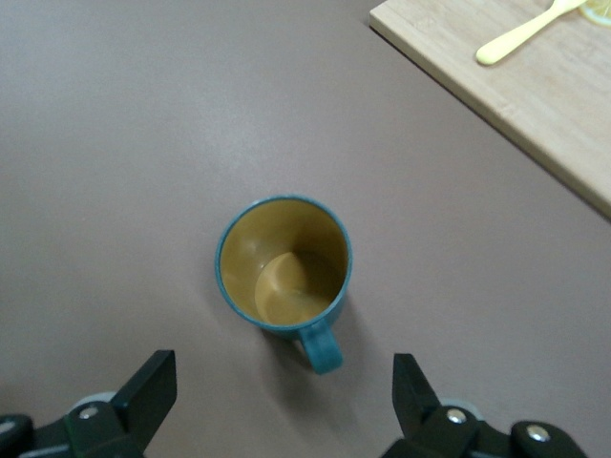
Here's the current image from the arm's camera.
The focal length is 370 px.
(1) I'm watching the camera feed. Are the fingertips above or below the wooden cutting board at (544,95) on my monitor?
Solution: below
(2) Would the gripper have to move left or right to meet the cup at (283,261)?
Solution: left
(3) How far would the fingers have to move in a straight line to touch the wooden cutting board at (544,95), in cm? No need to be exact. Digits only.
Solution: 35
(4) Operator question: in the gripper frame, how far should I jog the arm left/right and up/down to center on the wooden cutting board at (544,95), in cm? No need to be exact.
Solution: right by 23; up by 17
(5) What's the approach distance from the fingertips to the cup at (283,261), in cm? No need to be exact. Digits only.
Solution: 15
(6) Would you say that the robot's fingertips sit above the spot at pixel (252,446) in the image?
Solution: yes
